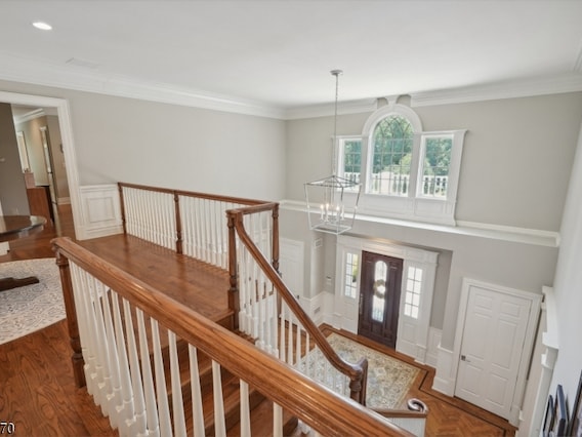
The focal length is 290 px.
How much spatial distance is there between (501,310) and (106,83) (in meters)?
7.11

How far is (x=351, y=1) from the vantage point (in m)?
2.26

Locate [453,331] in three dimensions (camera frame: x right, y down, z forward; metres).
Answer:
(2.89, 2.02, 5.16)

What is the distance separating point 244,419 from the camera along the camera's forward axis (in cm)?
80

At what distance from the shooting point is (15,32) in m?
2.86

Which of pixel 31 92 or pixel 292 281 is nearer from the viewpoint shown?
pixel 31 92

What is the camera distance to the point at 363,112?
20.8ft

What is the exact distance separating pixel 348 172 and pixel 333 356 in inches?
211

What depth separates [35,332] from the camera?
2.41m

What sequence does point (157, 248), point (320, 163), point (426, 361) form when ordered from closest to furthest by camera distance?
point (157, 248), point (426, 361), point (320, 163)

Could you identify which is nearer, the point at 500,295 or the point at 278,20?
the point at 278,20

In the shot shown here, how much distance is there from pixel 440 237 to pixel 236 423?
446 cm

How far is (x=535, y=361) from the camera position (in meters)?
4.16

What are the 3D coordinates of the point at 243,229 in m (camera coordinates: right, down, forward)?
(-0.40, 0.09, 2.41)

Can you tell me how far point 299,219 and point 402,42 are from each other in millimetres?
4420

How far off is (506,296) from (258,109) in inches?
236

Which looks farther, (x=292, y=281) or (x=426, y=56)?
(x=292, y=281)

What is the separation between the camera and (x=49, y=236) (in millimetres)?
5304

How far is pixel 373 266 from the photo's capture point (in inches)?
252

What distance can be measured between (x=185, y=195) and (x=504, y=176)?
5109 mm

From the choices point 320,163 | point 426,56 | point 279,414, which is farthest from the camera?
point 320,163

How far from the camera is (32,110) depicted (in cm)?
698

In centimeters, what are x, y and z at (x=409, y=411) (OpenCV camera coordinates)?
(114, 187, 279)
